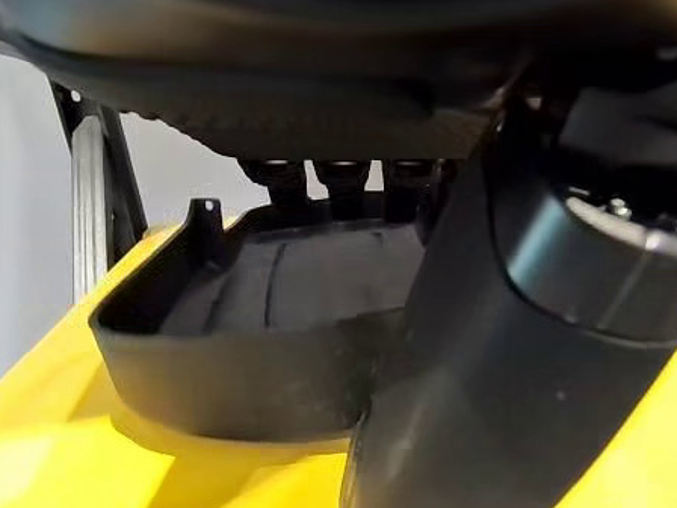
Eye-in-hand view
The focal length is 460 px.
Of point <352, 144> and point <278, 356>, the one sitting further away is point <278, 356>.
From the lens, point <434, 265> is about 7.5 cm away.
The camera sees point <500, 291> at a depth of 6.1 cm.
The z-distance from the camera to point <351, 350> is 12.0 cm.
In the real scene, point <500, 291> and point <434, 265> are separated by 1.6 cm, point to point.
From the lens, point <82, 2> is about 4.9 cm away.
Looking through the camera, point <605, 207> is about 5.8 cm away.
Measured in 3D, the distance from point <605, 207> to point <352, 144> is 5.2 cm.
